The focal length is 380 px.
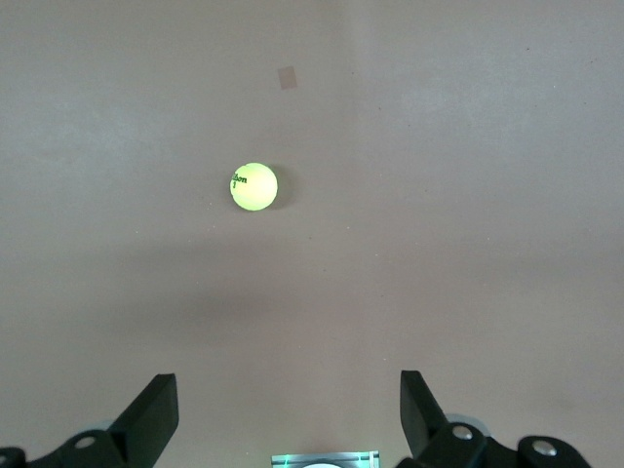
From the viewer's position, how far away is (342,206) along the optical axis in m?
0.586

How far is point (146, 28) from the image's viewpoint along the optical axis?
540mm

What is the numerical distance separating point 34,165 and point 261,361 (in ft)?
1.575

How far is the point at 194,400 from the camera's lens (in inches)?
26.20

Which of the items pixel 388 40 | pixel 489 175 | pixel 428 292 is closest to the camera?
pixel 388 40

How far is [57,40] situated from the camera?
1.797 feet

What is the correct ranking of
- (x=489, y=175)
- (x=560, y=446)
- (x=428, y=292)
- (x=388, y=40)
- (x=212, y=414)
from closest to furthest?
(x=560, y=446) → (x=388, y=40) → (x=489, y=175) → (x=428, y=292) → (x=212, y=414)

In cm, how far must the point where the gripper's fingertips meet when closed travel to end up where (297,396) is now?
53.8

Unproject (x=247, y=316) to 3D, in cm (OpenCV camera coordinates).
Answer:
(-11.3, 13.0, 62.9)

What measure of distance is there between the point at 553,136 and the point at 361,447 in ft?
1.981

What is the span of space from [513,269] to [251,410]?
0.504 metres

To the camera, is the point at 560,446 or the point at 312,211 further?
the point at 312,211

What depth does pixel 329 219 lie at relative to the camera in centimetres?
59.2

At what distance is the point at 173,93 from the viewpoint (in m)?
0.559

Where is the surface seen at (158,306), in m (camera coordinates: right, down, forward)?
(-0.262, 0.114, 0.630)

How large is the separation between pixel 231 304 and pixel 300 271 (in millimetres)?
129

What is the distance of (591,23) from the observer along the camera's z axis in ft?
1.710

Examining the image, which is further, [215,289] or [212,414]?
[212,414]

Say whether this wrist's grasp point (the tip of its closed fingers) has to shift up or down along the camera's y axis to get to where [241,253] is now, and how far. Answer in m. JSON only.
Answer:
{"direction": "up", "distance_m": 0.039}

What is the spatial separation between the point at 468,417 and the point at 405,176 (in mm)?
435

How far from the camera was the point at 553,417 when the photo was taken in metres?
0.649

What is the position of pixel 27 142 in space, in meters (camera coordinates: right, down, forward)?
(-0.445, -0.148, 0.580)

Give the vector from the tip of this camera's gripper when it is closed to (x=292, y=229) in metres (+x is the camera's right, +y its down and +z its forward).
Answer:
(-0.026, -0.076, 0.433)

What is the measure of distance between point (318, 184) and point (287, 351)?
28.5 cm

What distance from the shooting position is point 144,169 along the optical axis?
1.915ft

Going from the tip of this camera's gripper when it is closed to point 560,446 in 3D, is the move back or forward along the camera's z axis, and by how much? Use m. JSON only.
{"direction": "back", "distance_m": 0.069}
